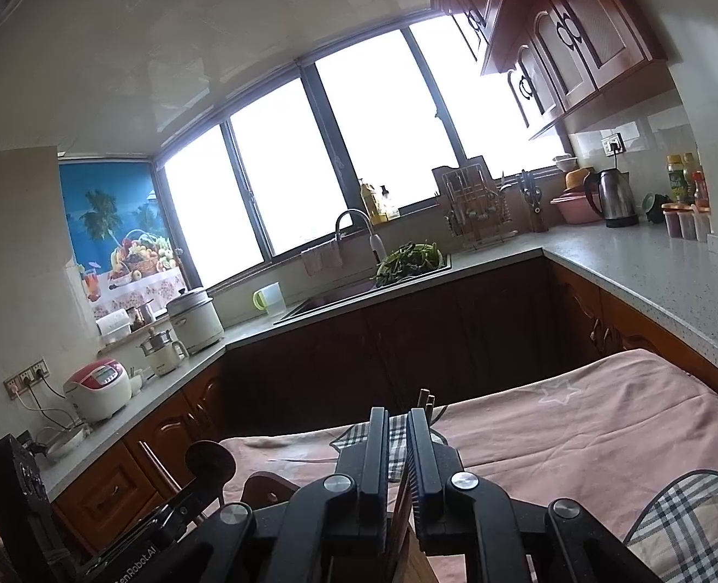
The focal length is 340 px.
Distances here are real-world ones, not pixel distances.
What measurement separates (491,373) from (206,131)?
2358 millimetres

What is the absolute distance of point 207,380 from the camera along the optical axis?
4.371 ft

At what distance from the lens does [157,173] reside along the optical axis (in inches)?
85.81

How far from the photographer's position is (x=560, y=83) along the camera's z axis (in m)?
0.875

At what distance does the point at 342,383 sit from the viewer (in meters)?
1.387

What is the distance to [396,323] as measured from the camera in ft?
4.164

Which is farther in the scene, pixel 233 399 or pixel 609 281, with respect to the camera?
pixel 233 399

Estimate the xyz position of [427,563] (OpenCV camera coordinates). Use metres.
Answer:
(0.038, 0.162, 0.150)

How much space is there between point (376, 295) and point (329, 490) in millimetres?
1196

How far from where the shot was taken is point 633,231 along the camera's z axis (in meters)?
0.831

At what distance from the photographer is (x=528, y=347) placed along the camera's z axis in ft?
3.787

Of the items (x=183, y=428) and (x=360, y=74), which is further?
(x=360, y=74)

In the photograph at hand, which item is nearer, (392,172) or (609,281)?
(609,281)

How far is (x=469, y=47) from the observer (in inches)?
54.09

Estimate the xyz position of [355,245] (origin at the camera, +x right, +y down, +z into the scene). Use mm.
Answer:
(-20, -245, 1787)

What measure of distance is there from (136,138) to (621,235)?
108.01 inches

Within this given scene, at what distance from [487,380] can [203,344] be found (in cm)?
136.8

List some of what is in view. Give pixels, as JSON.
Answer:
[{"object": "thin utensil handle", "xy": [401, 507]}, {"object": "rice cooker", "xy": [95, 389]}]
